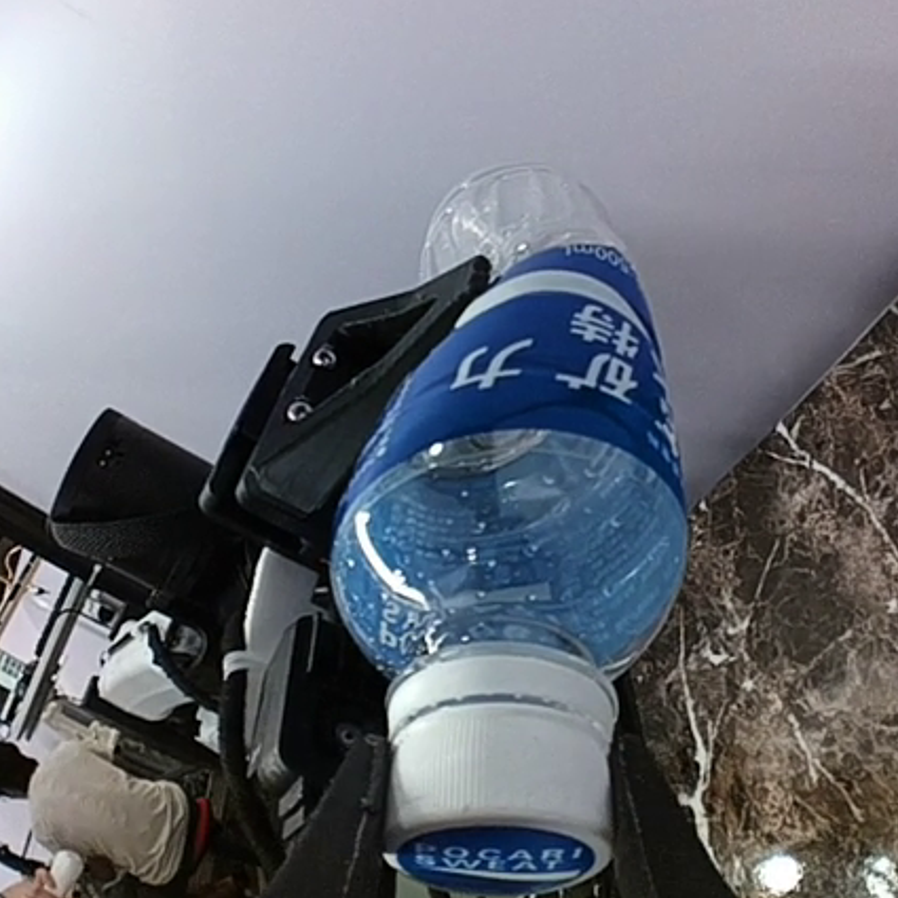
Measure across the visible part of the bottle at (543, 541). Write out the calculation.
True size: about 5.5 cm
Edges: (346, 490), (682, 577)
Size in pixels = sqrt((682 - 346)^2 + (577 - 490)^2) = 347 px
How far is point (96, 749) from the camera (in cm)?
224.9
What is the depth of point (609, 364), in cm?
11.7
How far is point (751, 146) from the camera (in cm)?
44.6
